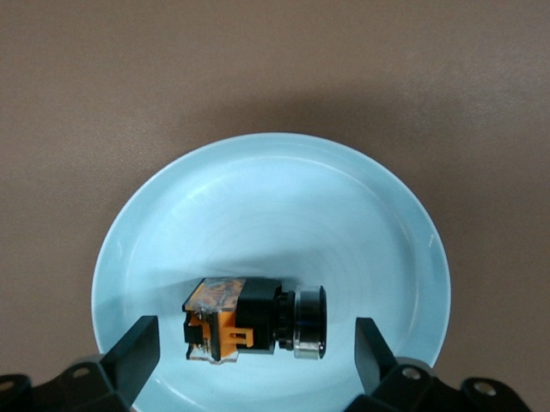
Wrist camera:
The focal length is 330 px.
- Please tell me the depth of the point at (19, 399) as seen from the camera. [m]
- 0.095 m.
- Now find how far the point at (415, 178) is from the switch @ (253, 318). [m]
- 0.113 m.
